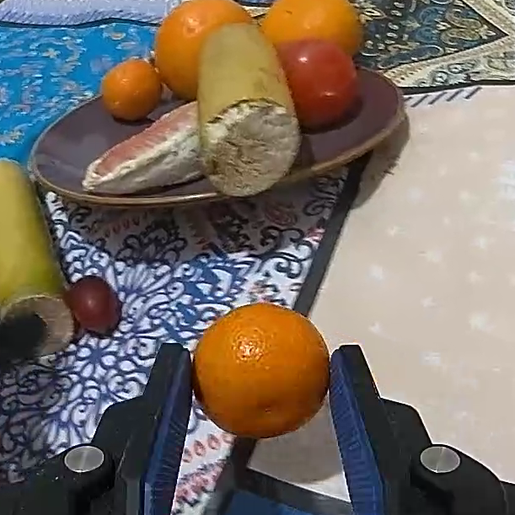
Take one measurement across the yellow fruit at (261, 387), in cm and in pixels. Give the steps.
Physical size ≈ 3.3 cm
Opposite edges: (261, 303), (261, 437)
Size in pixels = 437 - 303 = 134 px
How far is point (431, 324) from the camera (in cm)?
17.5
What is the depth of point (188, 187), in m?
0.227
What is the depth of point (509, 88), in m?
0.245
